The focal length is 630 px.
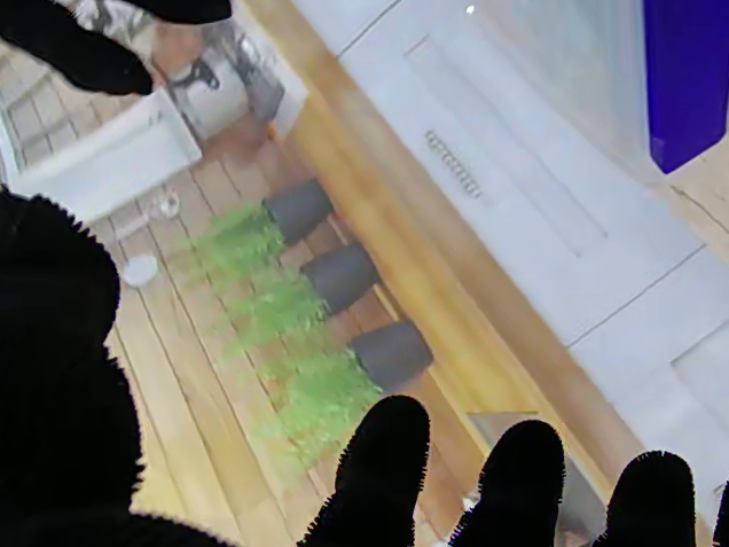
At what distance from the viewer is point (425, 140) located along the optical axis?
53.5 centimetres

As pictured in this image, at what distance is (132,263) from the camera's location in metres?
0.570

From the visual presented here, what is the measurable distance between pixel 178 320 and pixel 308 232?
4.93 inches

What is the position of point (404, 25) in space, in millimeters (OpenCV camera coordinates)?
(38, -225, 574)

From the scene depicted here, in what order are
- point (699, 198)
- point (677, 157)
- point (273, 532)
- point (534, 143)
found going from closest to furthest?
point (677, 157) < point (699, 198) < point (273, 532) < point (534, 143)

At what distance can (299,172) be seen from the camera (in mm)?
568

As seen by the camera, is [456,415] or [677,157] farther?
[456,415]

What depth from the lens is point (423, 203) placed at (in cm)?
51.6

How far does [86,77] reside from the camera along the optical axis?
0.849 feet

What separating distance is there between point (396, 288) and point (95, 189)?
1.049 feet

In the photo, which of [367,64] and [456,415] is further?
[367,64]

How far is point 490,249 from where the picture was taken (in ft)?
1.573

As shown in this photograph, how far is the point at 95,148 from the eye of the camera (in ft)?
2.146

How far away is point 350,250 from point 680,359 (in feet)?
0.865

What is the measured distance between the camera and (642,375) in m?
0.404

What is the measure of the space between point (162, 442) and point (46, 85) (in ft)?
1.445

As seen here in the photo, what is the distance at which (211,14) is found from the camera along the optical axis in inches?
10.79

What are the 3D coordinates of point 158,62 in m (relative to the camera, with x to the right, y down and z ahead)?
(-0.205, -0.214, 0.674)

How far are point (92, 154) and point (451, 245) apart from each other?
38.0 cm

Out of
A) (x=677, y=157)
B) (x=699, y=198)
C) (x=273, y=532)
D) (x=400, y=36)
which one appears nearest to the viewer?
(x=677, y=157)

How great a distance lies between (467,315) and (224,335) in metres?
0.190

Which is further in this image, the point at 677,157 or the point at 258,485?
the point at 258,485

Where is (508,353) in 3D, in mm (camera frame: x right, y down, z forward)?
(104, 58, 441)
